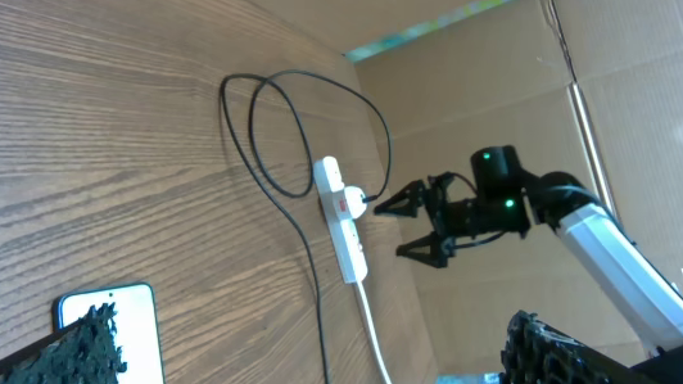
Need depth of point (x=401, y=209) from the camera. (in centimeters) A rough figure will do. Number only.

65

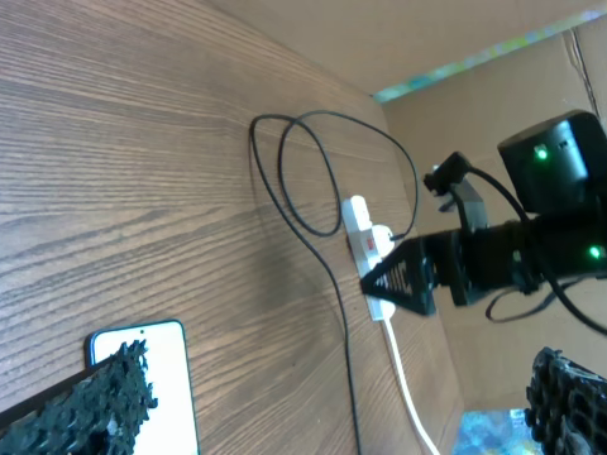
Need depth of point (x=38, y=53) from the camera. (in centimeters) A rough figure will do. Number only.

31

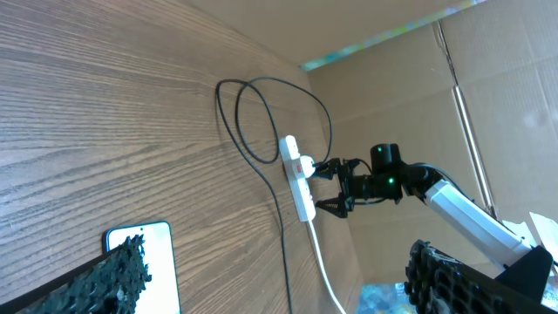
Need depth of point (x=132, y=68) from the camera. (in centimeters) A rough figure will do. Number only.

35

